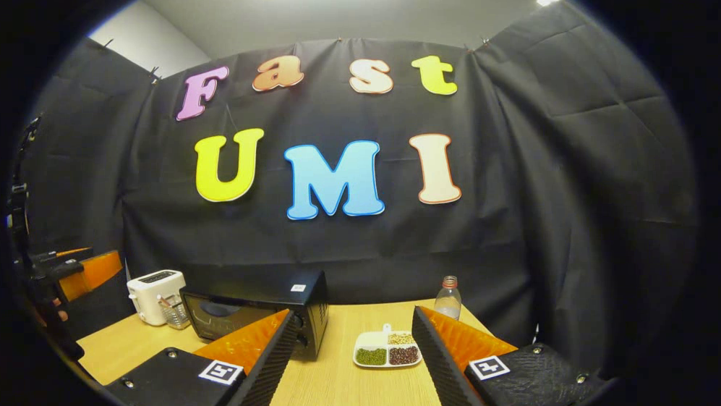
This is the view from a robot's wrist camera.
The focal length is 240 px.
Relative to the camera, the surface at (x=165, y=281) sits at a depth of 489 mm.
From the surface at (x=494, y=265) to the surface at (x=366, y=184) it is 568 mm.
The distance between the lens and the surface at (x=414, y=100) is 803 mm.
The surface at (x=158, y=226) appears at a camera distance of 732 mm.
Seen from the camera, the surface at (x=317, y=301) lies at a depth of 483 mm.
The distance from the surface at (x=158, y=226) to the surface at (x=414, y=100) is 1228 mm.
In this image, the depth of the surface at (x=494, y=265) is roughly 715 mm.
